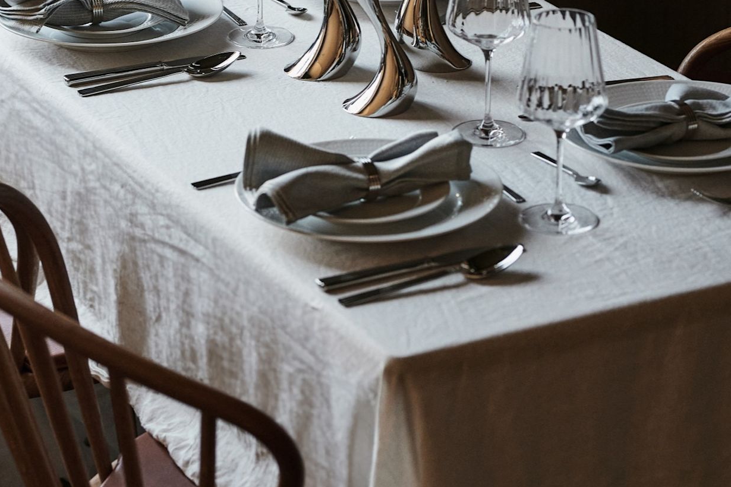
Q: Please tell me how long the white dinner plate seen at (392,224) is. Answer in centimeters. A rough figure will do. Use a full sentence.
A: In the real world, the longest dimension of the white dinner plate seen at (392,224) is about 25 cm.
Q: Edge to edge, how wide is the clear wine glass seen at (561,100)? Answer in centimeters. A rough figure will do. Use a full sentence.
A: Measured across, the clear wine glass seen at (561,100) comes to 8 cm.
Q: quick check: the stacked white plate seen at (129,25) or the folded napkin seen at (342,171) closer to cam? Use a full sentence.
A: Between the stacked white plate seen at (129,25) and the folded napkin seen at (342,171), the one that comes first in depth is the folded napkin.
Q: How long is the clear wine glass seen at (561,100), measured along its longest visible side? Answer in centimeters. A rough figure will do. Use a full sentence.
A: From one end to the other, the clear wine glass seen at (561,100) is roughly 21 cm.
